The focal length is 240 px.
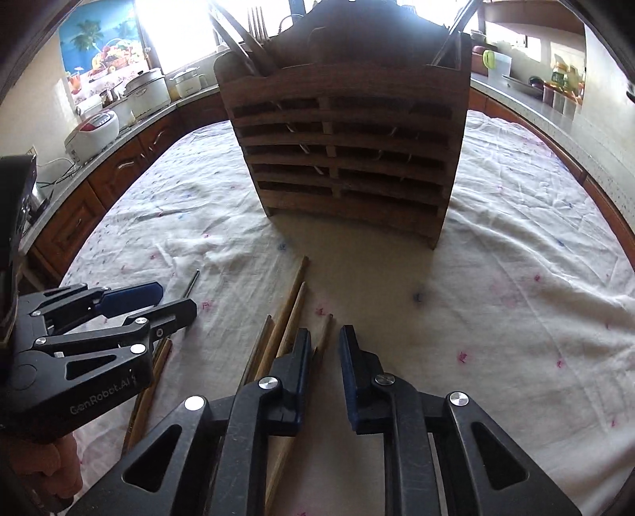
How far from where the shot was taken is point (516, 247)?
0.465 feet

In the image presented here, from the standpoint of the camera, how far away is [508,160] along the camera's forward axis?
223 mm

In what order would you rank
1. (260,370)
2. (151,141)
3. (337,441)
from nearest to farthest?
(337,441)
(260,370)
(151,141)

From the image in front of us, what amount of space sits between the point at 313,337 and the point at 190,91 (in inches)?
67.83

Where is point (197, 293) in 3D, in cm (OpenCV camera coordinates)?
(-8.8, 1.5, 15.6)

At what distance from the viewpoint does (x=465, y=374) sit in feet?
0.336

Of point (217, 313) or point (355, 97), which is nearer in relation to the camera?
point (355, 97)

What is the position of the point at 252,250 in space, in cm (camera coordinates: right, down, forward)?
(-5.1, -1.6, 17.4)

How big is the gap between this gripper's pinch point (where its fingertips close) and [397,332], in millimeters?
39

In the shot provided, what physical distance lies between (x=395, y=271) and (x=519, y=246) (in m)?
0.107

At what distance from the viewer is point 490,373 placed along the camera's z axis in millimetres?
99

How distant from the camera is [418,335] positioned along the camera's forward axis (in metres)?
0.120

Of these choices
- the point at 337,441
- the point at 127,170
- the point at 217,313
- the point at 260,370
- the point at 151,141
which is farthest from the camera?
the point at 151,141

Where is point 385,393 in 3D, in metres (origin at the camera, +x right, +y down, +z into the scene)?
(0.021, 0.040, 0.072)

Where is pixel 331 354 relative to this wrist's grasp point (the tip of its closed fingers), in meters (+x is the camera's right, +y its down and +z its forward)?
(0.003, 0.006, -0.008)

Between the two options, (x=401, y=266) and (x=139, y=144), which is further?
(x=139, y=144)

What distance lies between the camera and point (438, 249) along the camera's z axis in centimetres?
15.3

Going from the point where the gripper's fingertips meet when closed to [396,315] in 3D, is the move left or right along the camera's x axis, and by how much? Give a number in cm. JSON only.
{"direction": "right", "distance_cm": 4.0}

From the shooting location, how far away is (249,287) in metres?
0.154

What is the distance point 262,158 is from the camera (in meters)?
0.154

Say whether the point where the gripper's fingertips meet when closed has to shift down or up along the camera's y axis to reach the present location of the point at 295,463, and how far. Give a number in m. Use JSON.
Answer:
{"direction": "down", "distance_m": 0.052}

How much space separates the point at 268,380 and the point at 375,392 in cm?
3.7

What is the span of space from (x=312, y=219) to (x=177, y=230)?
13.6 cm

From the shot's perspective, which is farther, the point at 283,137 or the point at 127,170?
the point at 127,170

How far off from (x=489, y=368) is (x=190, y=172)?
0.388 metres

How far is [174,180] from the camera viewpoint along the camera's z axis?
287mm

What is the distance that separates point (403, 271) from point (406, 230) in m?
0.030
